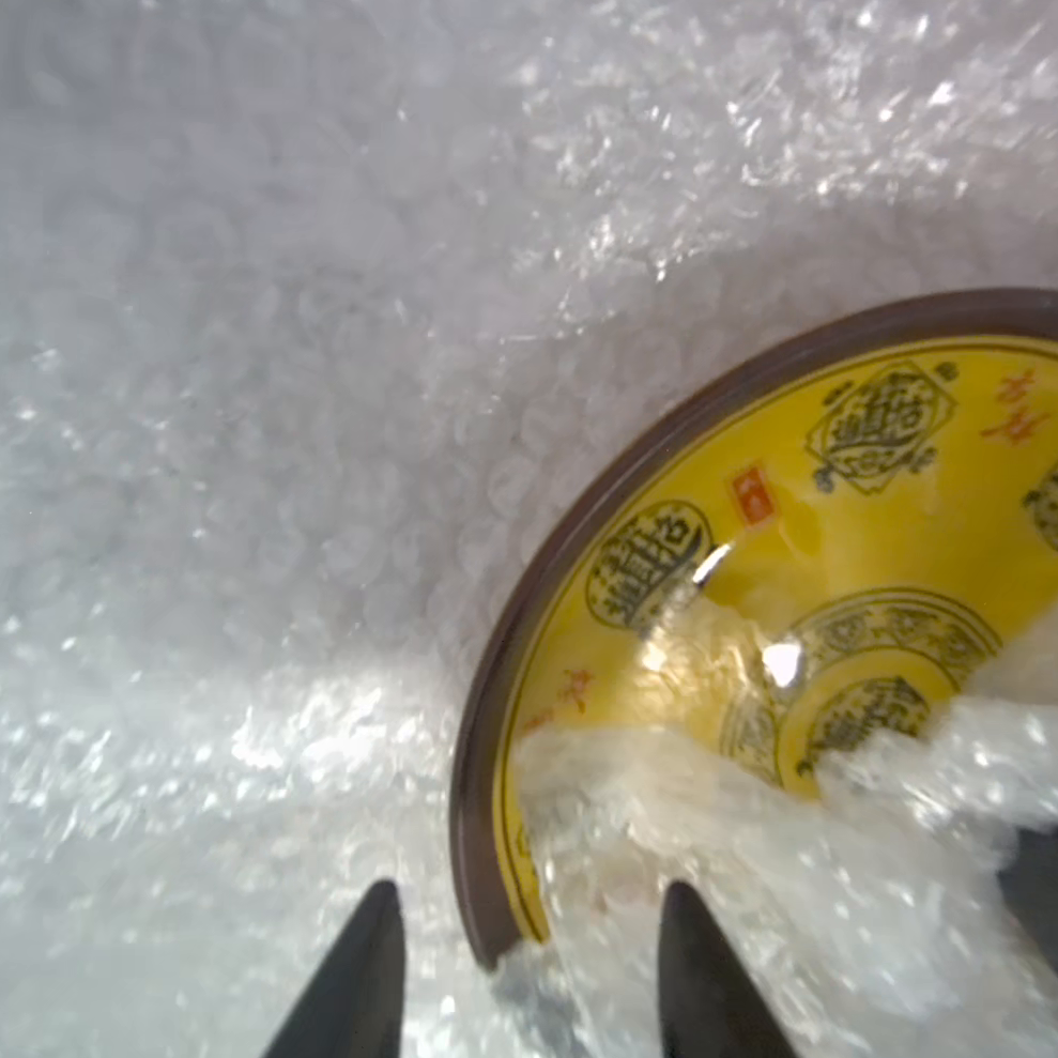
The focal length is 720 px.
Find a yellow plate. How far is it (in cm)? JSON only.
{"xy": [781, 584], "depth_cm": 12.0}
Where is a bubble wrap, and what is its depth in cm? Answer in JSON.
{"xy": [132, 259], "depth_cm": 10.5}
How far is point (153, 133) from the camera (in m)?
0.10
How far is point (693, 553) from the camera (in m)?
0.12
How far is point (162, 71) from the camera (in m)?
0.10
